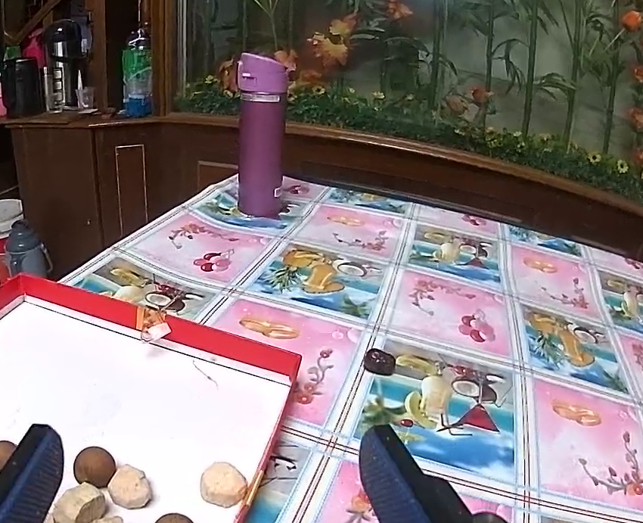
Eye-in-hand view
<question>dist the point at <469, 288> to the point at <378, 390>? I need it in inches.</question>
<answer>Around 9.0 inches, point to point.</answer>
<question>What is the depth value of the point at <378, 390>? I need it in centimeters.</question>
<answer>Maybe 34.9 centimeters.</answer>
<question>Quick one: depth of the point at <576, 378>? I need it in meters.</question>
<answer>That's 0.394 meters.</answer>
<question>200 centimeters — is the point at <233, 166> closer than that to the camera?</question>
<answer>Yep.</answer>
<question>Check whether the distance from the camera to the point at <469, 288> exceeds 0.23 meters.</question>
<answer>Yep.</answer>
